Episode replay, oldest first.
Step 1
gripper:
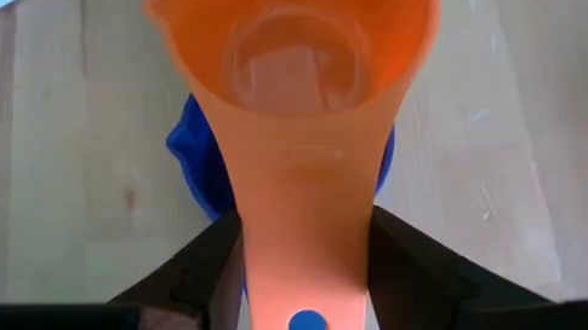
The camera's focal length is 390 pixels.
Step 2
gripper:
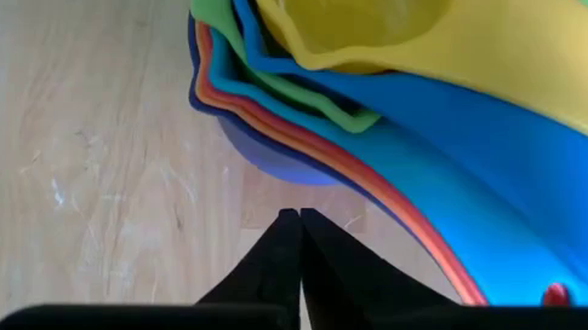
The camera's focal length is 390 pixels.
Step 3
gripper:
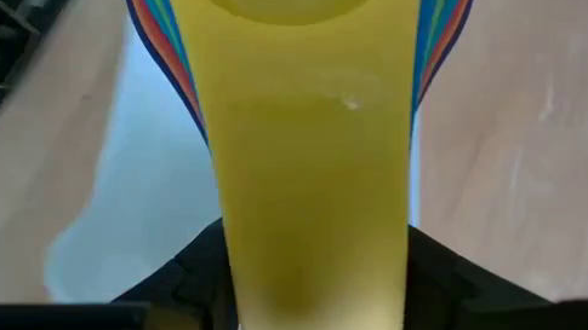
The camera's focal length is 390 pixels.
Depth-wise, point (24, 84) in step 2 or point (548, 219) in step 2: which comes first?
point (548, 219) in step 2
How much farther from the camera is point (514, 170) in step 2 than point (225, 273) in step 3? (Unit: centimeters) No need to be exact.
2
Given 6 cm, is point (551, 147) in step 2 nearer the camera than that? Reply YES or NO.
NO
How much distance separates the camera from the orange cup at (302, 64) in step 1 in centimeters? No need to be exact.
14
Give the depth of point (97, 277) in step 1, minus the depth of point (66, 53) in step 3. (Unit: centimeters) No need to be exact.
-6
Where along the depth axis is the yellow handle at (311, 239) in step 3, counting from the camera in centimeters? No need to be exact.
7
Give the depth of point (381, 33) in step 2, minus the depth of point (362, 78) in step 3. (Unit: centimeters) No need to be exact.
4
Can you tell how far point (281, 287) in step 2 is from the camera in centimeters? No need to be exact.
6
